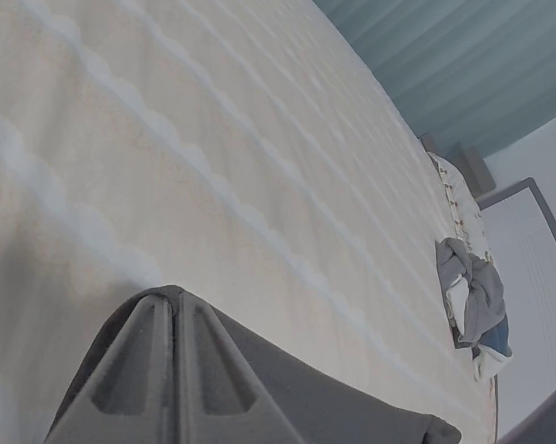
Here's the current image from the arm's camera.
1. How far back from the lens is the surface at (286,56)? Round it.
In camera coordinates, the surface at (286,56) has a depth of 15 inches.
2. Let me check the distance from the surface at (350,242) to the surface at (202,9). Round it.
The distance of the surface at (350,242) from the surface at (202,9) is about 11 inches.
3. farther from camera: the surface at (202,9) or the surface at (387,318)?
Of the surface at (202,9) and the surface at (387,318), the more distant from the viewpoint is the surface at (387,318).
4. For the surface at (350,242) and the surface at (128,101), whose distance to the camera is larger?
Looking at the surface at (350,242) and the surface at (128,101), the one further back is the surface at (350,242).
5. Based on this photo, what's the distance between the surface at (220,43) and the surface at (128,101)? Round it.
Measured point to point, the surface at (220,43) and the surface at (128,101) are 6 inches apart.
6. Between the surface at (286,56) and the surface at (387,318), what's the distance? Round it.
Between the surface at (286,56) and the surface at (387,318), the distance is 14 inches.
7. Is it more than 5 inches from the camera to the surface at (220,43)?
yes
